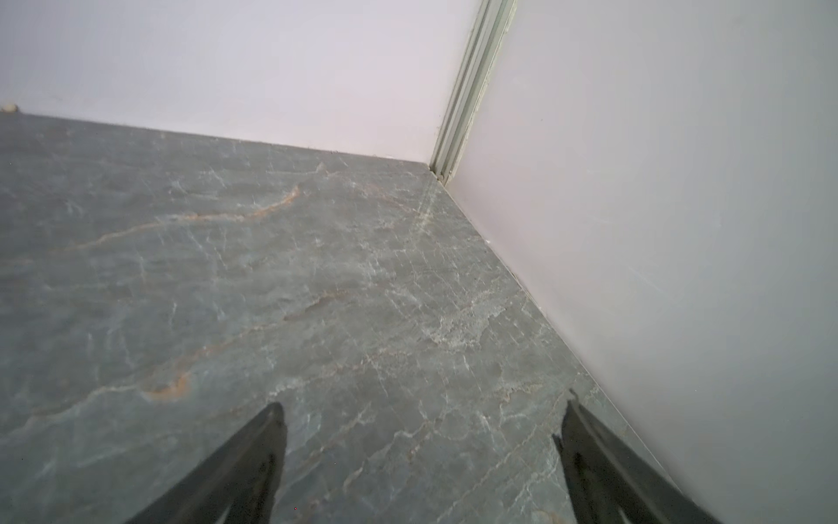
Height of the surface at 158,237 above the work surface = 0 mm
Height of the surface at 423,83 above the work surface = 118 mm
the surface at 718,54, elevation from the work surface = 243 mm
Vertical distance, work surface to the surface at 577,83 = 187 mm
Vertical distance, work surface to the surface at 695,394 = 40 mm
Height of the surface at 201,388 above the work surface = 0 mm
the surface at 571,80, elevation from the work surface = 187 mm
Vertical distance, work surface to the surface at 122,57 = 61 mm
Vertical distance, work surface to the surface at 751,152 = 194 mm
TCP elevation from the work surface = 96 mm
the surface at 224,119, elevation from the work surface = 22 mm
